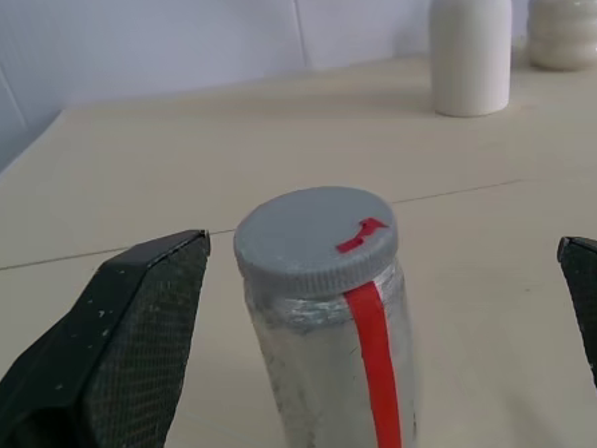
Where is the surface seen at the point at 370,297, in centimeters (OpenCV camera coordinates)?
(1.9, 2.0, 13.9)

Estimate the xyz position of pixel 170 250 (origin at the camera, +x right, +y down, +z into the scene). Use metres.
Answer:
(-0.020, 0.004, 0.086)

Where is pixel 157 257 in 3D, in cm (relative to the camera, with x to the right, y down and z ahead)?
(-2.1, 0.5, 8.1)

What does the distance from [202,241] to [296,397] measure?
0.078 m

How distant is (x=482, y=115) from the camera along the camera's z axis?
513mm

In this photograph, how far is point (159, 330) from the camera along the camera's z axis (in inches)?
3.10

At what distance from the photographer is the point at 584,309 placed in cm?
8.9

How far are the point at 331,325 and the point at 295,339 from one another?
0.037 ft

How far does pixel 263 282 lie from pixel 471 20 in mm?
426

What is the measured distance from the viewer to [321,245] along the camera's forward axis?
5.61 inches

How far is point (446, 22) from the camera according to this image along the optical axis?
48.9 centimetres

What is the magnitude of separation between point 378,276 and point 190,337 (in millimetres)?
60

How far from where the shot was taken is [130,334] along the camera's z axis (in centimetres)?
6.9

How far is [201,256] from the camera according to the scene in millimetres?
103

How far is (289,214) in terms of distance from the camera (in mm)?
160

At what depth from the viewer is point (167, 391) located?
0.083m

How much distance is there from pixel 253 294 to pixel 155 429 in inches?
2.82

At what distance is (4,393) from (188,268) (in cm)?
3.7
